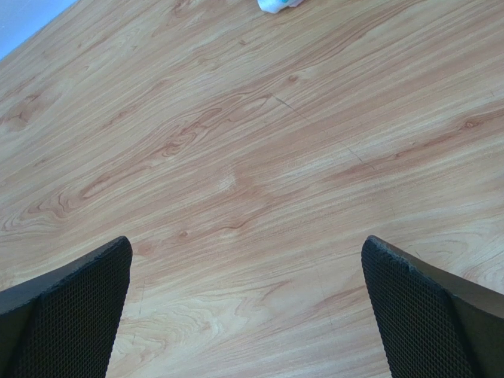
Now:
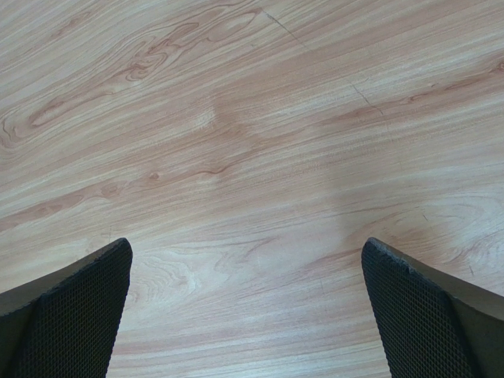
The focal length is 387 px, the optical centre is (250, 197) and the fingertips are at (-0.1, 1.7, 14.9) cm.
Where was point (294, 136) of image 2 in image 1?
[301, 192]
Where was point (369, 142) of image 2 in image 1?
[364, 193]
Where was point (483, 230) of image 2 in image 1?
[470, 262]
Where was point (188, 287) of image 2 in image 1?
[212, 332]
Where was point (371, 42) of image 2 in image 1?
[360, 113]
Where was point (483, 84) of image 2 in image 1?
[455, 139]
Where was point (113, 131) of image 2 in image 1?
[150, 198]
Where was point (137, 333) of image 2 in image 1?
out of view
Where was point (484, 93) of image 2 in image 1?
[456, 146]
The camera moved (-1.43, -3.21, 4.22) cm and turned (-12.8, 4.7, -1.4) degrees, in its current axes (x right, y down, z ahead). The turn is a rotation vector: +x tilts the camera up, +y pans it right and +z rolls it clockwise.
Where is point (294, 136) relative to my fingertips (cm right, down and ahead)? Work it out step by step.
In image 1: (301, 192)
Lens distortion: small
Without the rotation = (301, 192) rotated by (12.8, -4.7, 1.4) degrees = (271, 105)
Parallax in y = 105 - 136 = -31 px
Pixels from centre = 105 - 197 = -92 px
Depth = (focal length × move down - pixels from centre × move ahead) / parallax = (387 × (-3.21) - (-92) × 4.22) / (-31) = (-1242.27 - (-388.24)) / (-31) = -854.03 / (-31) = 27.5 cm
Right of the camera = (x - centre x) × depth / focal length = (294 - 250) × 27.5 / 387 = 3.1 cm
Down from the camera = (y - centre y) × depth / focal length = (136 - 197) × 27.5 / 387 = -4.3 cm
From the fingertips = (right, down, depth) - fingertips = (3.1, -4.3, 27.5) - (-0.1, 1.7, 14.9) = (3.2, -6.0, 12.6) cm
If I closed now, would that point be between the fingertips? no
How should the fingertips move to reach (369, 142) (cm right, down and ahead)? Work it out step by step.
In image 1: (364, 193)
Lens distortion: small
Without the rotation = (364, 193) rotated by (12.8, -4.7, 1.4) degrees = (334, 108)
Parallax in x = 334 - 369 = -35 px
Pixels from centre = 334 - 250 = 84 px
Depth = (focal length × move right - pixels from centre × move ahead) / parallax = (387 × (-1.43) - 84 × 4.22) / (-35) = (-553.41 - 354.48) / (-35) = -907.89 / (-35) = 25.9 cm
Right of the camera = (x - centre x) × depth / focal length = (369 - 250) × 25.9 / 387 = 8.0 cm
Down from the camera = (y - centre y) × depth / focal length = (142 - 197) × 25.9 / 387 = -3.7 cm
From the fingertips = (right, down, depth) - fingertips = (8.0, -3.7, 25.9) - (-0.1, 1.7, 14.9) = (8.1, -5.4, 11.0) cm
If I closed now, would that point be between the fingertips? no
